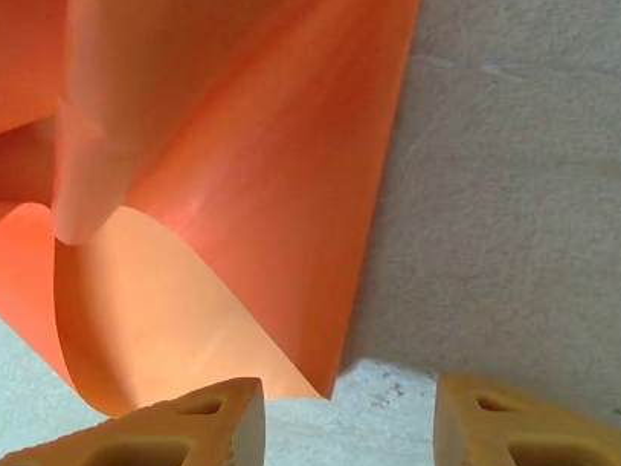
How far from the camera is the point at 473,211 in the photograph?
8.7cm

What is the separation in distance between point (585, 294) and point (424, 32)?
0.04 m

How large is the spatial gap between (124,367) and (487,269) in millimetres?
82

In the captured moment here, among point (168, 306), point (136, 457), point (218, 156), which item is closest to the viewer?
point (136, 457)

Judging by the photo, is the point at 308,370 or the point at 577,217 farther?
the point at 308,370

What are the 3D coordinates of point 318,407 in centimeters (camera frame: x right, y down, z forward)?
(0.2, 3.2, 11.3)

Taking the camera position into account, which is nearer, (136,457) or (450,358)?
(136,457)

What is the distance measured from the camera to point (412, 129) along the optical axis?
0.09 m

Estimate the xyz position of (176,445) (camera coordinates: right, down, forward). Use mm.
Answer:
(-16, 25, 75)

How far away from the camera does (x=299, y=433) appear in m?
0.12

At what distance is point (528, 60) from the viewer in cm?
7.6

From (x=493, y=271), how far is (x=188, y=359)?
2.56 inches

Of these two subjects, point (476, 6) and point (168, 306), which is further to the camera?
point (168, 306)

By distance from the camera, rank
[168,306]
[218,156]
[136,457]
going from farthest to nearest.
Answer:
[168,306], [218,156], [136,457]

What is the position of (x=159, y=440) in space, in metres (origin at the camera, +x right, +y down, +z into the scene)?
(-0.018, 0.025, 0.075)

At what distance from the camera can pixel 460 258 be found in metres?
0.09

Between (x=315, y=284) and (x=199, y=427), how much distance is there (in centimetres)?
3.1

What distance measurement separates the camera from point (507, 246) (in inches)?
3.40

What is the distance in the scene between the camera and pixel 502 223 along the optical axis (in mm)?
86

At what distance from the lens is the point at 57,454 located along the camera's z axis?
0.07 meters

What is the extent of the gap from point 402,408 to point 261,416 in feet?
0.08

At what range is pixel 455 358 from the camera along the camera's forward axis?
0.316 ft

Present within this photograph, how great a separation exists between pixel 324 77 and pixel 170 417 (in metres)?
0.05
